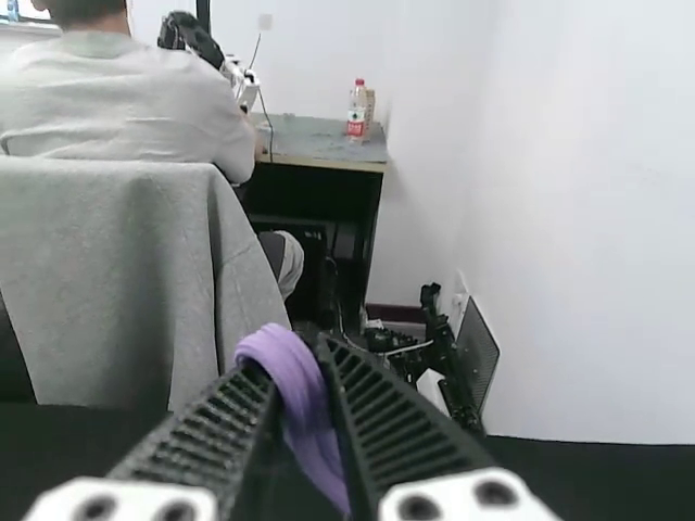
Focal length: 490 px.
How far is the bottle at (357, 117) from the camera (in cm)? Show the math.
Physical size ≈ 21.0 cm
Edges: (355, 141), (361, 79)
Size in pixels = √((361 - 355)² + (141 - 79)²) = 62 px
Depth = focal length · physical size / size in pixels = 490 · 21.0 / 62 = 166.0 cm
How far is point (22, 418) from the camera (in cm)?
51.8
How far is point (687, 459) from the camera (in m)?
0.524
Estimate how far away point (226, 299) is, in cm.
65.9
